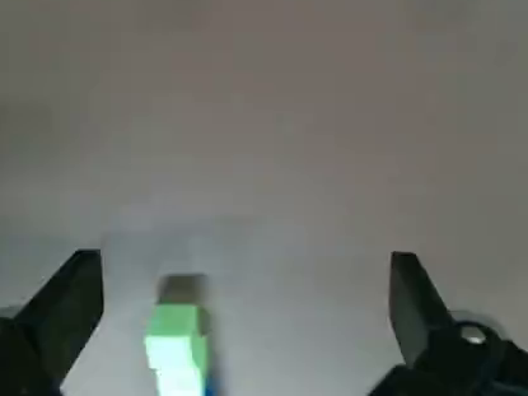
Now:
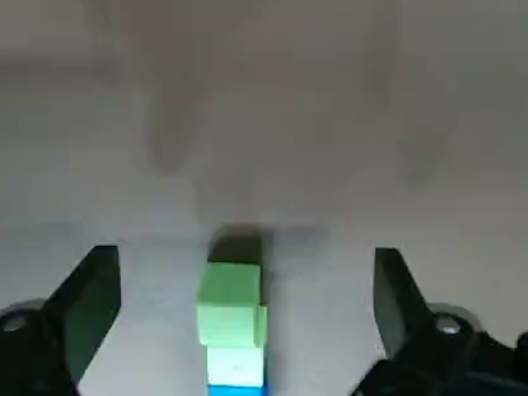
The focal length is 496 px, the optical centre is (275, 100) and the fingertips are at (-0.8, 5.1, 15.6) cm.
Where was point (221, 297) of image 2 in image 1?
[167, 329]
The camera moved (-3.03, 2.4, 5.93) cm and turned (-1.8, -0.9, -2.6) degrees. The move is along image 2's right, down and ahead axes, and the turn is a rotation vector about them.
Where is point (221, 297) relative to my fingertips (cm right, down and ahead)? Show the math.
In image 1: (167, 329)
Lens distortion: small
Corrected for the turn = (167, 329) rotated by (1.8, 0.9, 2.6) degrees = (167, 305)
Shift in x = 167 - 221 = -54 px
Pixels from centre = 167 - 275 = -108 px
Depth = (focal length × move right - pixels from centre × move ahead) / shift = (496 × (-3.03) - (-108) × 5.93) / (-54) = (-1502.88 - (-640.44)) / (-54) = -862.44 / (-54) = 16.0 cm
Right of the camera = (x - centre x) × depth / focal length = (221 - 275) × 16.0 / 496 = -1.7 cm
Down from the camera = (y - centre y) × depth / focal length = (297 - 100) × 16.0 / 496 = 6.4 cm
From the fingertips = (right, down, depth) - fingertips = (-1.7, 6.4, 16.0) - (-0.8, 5.1, 15.6) = (-0.9, 1.3, 0.4) cm
Between the fingers? maybe
